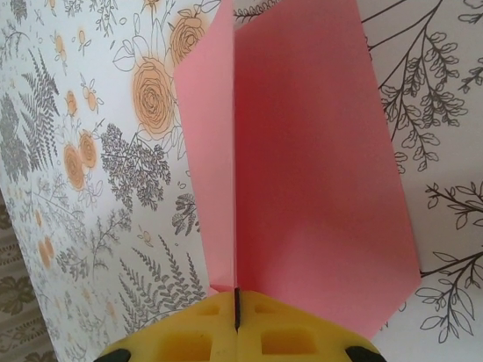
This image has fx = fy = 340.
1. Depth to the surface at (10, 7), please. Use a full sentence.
From the look of it, the surface at (10, 7) is 315 mm from the camera.
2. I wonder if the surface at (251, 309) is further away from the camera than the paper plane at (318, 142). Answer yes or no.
no
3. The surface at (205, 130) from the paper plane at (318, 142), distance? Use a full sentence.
Taking depth into account, the surface at (205, 130) and the paper plane at (318, 142) are 59 mm apart.
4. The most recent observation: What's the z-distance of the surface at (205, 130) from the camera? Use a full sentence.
Measured from the camera, the surface at (205, 130) is 156 mm away.
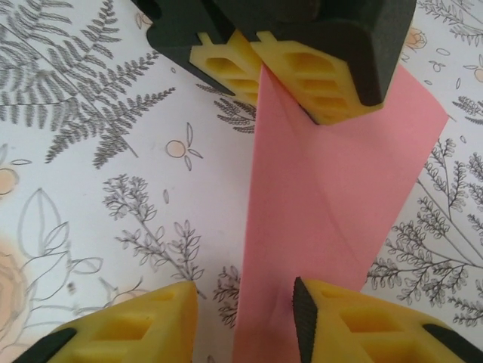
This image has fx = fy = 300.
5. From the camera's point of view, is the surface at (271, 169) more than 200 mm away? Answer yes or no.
no
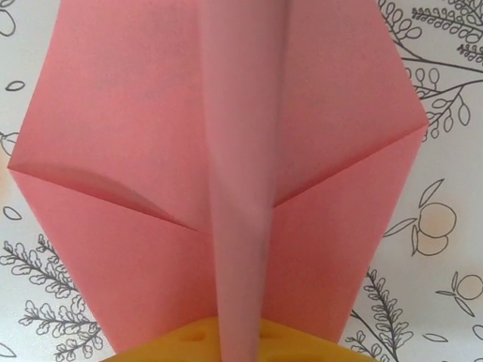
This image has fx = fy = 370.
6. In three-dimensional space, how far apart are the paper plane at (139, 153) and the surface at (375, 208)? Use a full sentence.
The actual distance between the paper plane at (139, 153) and the surface at (375, 208) is close to 56 mm.
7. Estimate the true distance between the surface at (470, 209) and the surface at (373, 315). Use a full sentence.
The distance separating the surface at (470, 209) and the surface at (373, 315) is roughly 35 mm.
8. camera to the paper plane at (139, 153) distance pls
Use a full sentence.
The depth of the paper plane at (139, 153) is 81 mm.
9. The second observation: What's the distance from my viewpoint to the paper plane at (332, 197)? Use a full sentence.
Along the camera's viewing axis, the paper plane at (332, 197) is 122 mm out.
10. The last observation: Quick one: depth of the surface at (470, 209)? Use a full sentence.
The surface at (470, 209) is at a depth of 91 mm.
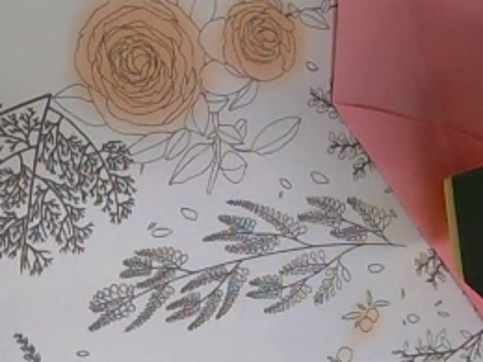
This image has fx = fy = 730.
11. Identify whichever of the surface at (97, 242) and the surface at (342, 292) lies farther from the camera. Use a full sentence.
Depth comparison of the surface at (97, 242) and the surface at (342, 292): the farther is the surface at (342, 292).
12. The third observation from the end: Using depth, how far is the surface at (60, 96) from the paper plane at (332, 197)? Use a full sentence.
As the crow flies, the surface at (60, 96) to the paper plane at (332, 197) is 124 mm.
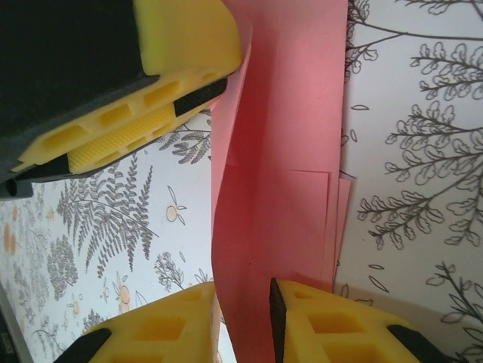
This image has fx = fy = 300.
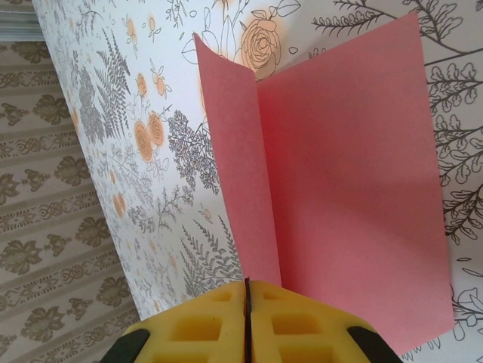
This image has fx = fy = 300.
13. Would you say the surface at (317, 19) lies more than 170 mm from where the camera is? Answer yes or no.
no
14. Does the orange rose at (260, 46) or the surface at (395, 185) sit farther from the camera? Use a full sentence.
When the orange rose at (260, 46) and the surface at (395, 185) are compared by camera distance, the farther is the orange rose at (260, 46).
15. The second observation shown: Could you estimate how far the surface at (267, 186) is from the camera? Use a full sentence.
The surface at (267, 186) sits 106 mm from the camera.
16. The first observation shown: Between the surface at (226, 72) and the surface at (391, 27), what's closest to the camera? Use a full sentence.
Depth-wise, of the surface at (226, 72) and the surface at (391, 27), the nearer is the surface at (391, 27).
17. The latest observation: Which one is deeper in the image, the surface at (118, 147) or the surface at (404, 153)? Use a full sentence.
Given the surface at (404, 153) and the surface at (118, 147), the farther one from the lens is the surface at (118, 147).
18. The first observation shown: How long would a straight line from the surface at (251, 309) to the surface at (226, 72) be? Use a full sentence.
The actual distance between the surface at (251, 309) and the surface at (226, 72) is close to 94 mm.
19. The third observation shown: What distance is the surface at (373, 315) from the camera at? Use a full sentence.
From the look of it, the surface at (373, 315) is 94 mm from the camera.
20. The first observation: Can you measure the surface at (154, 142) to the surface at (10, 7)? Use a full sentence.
The surface at (10, 7) lies at a distance from the surface at (154, 142) of about 254 mm.
